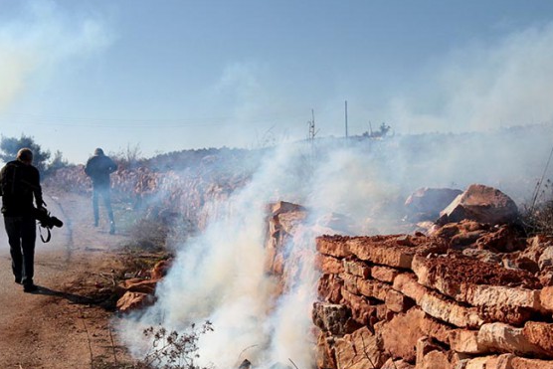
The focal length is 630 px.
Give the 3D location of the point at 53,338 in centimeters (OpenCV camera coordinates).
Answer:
(-246, 170, 663)

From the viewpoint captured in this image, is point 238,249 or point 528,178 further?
point 528,178

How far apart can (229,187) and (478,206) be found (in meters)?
5.45

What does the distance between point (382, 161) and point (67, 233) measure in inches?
315

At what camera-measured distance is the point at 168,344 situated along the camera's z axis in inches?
226

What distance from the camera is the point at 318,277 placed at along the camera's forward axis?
18.0ft

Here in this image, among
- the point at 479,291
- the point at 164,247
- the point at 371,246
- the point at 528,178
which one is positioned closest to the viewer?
the point at 479,291

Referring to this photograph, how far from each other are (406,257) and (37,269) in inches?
315

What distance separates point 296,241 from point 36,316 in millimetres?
3507

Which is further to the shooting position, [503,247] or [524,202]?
[524,202]

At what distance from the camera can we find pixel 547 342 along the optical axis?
2.61m

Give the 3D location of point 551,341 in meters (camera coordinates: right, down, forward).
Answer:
(1.08, 0.63, 2.59)

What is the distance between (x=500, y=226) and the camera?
515 centimetres

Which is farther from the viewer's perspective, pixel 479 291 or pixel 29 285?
pixel 29 285

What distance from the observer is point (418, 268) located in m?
3.72

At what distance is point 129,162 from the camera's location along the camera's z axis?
67.9 feet

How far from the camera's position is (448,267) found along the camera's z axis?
3520 millimetres

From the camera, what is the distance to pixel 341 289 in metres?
4.87

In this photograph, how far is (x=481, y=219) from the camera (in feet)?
19.4

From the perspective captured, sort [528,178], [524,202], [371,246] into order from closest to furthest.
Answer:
[371,246]
[524,202]
[528,178]

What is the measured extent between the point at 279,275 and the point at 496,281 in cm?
356

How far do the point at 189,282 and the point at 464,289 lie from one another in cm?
528

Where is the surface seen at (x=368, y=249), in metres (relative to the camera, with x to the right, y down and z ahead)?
(0.63, 0.45, 4.41)
